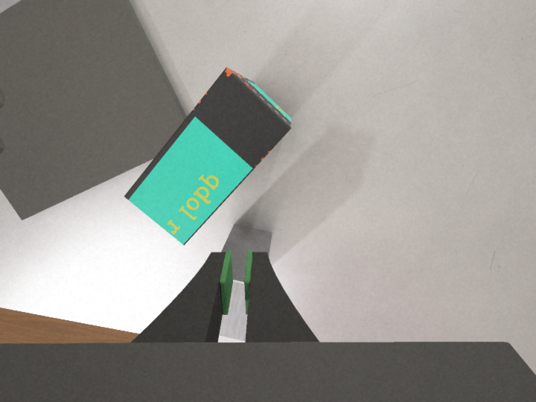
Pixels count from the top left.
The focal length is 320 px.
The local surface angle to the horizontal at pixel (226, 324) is 0 deg.
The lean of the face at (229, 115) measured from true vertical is 90 deg.
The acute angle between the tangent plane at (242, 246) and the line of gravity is 0 deg.
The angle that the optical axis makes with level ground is 73 deg.
